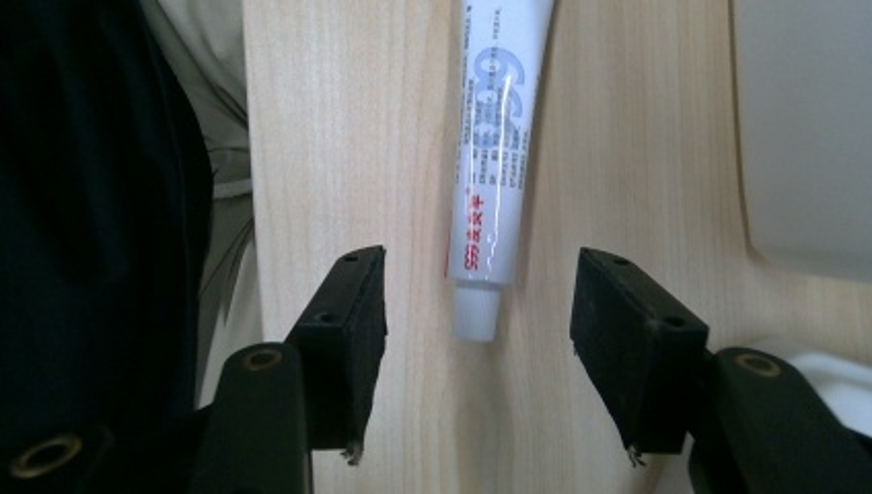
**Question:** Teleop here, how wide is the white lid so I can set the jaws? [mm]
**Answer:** Around 13mm, I'd say.

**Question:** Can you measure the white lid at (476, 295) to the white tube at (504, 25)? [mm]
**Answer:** I get 84mm.

